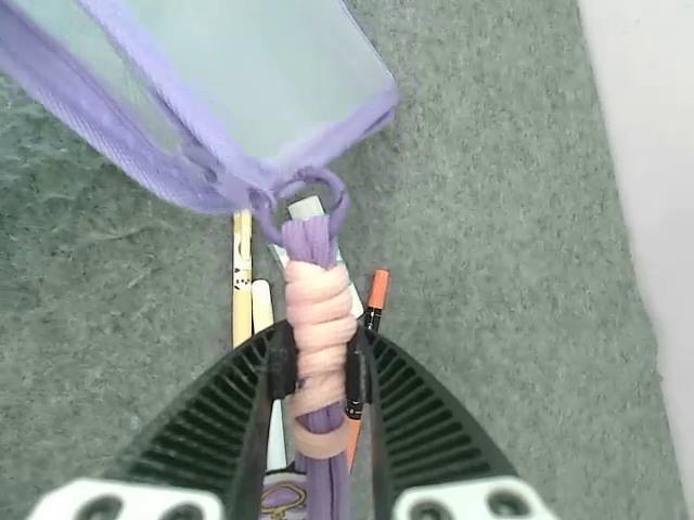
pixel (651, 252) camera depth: 426 millimeters
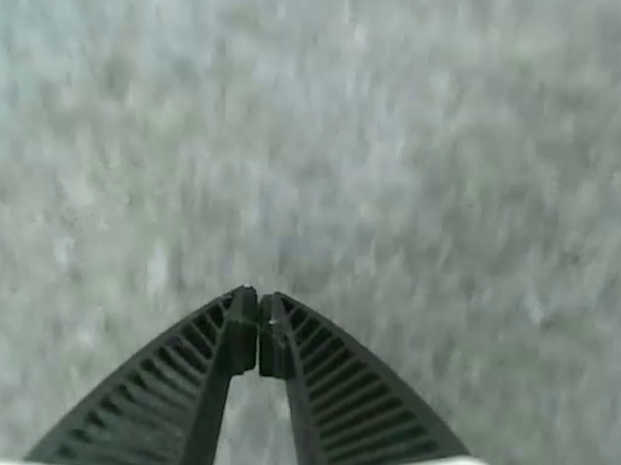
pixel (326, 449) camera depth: 85 millimeters
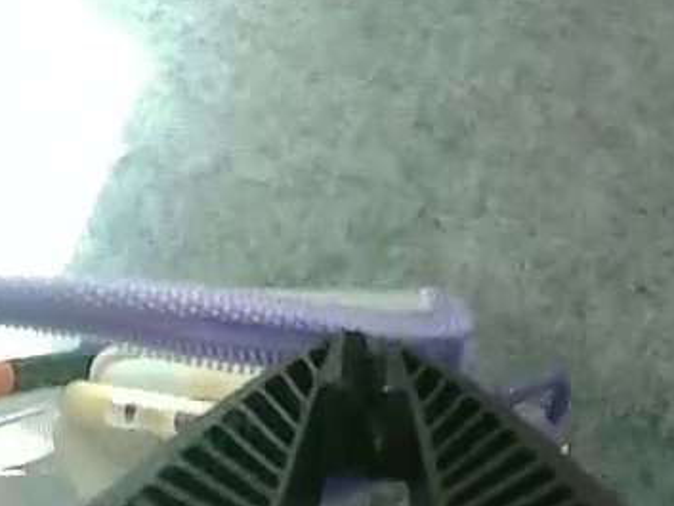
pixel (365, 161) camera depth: 364 millimeters
